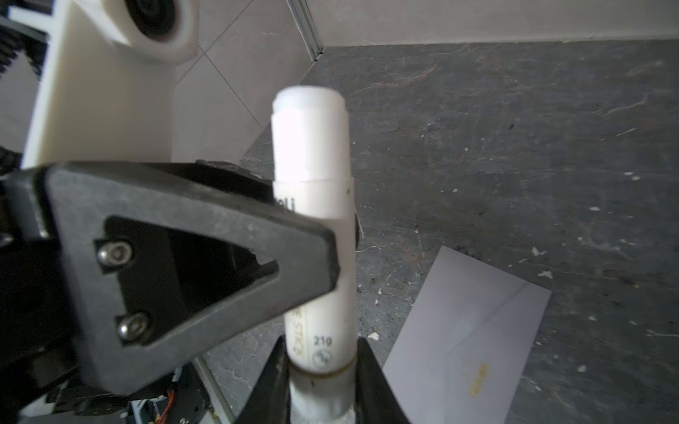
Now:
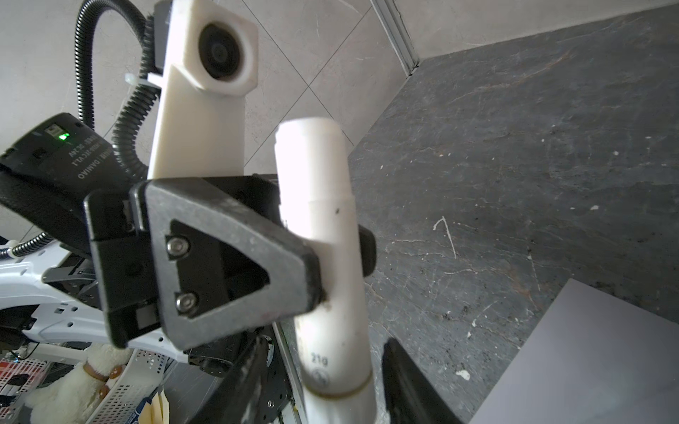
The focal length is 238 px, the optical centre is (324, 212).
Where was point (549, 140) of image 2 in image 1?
[426, 135]
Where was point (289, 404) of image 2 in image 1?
[207, 413]
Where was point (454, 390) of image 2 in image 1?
hidden
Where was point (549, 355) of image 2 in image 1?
[431, 305]
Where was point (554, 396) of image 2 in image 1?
[434, 336]
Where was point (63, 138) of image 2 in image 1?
moved
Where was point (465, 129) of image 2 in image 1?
[366, 120]
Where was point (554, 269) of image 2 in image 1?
[432, 239]
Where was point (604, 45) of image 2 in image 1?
[457, 64]
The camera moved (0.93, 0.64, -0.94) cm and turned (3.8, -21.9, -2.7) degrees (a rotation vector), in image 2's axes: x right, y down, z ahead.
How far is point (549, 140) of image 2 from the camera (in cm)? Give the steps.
In image 1: (426, 135)
Lens distortion: small
Corrected for the turn = (426, 135) rotated by (-3.8, 21.9, 2.7) degrees = (563, 141)
Parallax in x = 563 - 549 = 14 px
Pixels from centre = 563 - 324 = 239 px
Depth = (focal length × move right - pixels from centre × move ahead) / parallax = (238 × 0.93 - 239 × (-0.94)) / 14 = (221.34 - (-224.66)) / 14 = 446 / 14 = 31.9 cm
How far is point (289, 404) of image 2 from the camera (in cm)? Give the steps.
In image 1: (207, 413)
Lens distortion: small, but non-square pixels can throw off triangulation
Depth ≈ 37.2 cm
